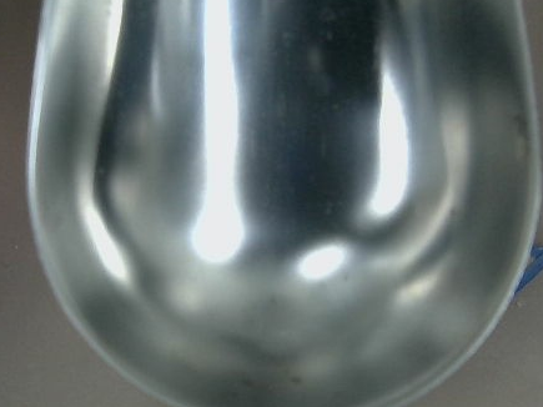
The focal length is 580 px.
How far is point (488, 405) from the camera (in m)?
0.440
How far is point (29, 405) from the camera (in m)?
0.404
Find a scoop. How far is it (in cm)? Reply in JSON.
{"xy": [283, 164], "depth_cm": 12.7}
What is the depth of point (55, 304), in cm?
35.7
